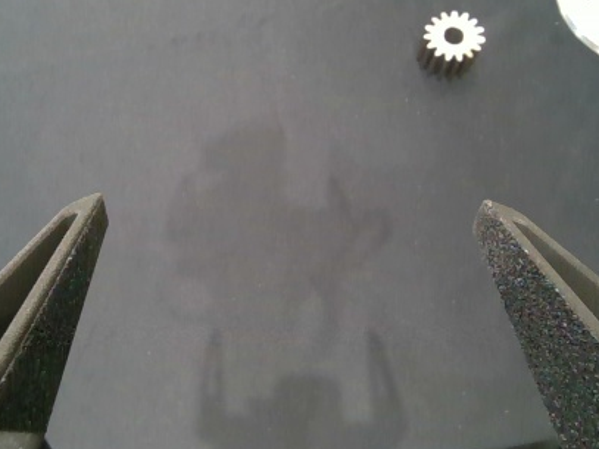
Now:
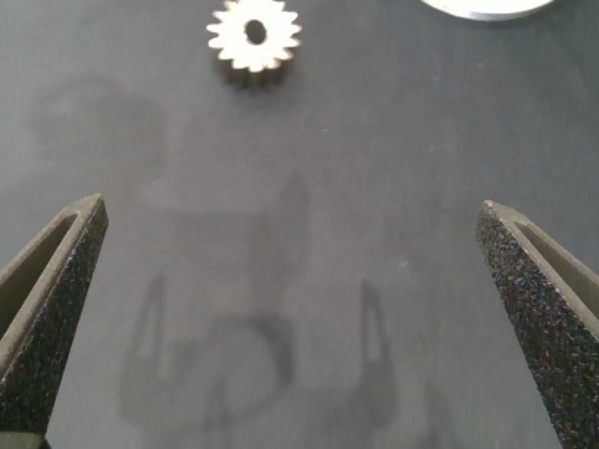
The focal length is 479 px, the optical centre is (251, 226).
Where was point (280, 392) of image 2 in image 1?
[399, 271]
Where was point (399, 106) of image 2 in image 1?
[544, 113]
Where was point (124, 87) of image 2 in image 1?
[353, 54]
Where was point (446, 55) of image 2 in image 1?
[594, 86]
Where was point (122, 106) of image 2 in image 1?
[349, 65]
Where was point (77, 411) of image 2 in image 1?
[266, 238]
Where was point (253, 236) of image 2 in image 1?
[411, 168]
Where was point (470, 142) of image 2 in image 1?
[594, 151]
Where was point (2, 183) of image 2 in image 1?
[262, 92]
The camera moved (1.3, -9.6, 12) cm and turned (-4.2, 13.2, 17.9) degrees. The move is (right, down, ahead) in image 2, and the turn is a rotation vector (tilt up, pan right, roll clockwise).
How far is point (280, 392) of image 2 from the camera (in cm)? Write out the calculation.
Same point in image 1: (399, 271)
Lens distortion: small
Corrected for the turn = (399, 271) rotated by (4.2, -13.2, -17.9) degrees = (287, 206)
Parallax in y = 206 - 392 = -186 px
Pixels from centre = 206 - 226 = -20 px
Depth = (focal length · move down - pixels from centre · move ahead) / parallax = (479 · (-9.6) - (-20) · 12) / (-186) = (-4598.4 - (-240)) / (-186) = -4358.4 / (-186) = 23.4 cm
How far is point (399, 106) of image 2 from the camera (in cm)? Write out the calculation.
Same point in image 1: (544, 113)
Lens distortion: small
Corrected for the turn = (544, 113) rotated by (4.2, -13.2, -17.9) degrees = (367, 25)
Parallax in y = 25 - 106 = -81 px
Pixels from centre = 25 - 226 = -201 px
Depth = (focal length · move down - pixels from centre · move ahead) / parallax = (479 · (-9.6) - (-201) · 12) / (-81) = (-4598.4 - (-2412)) / (-81) = -2186.4 / (-81) = 27.0 cm
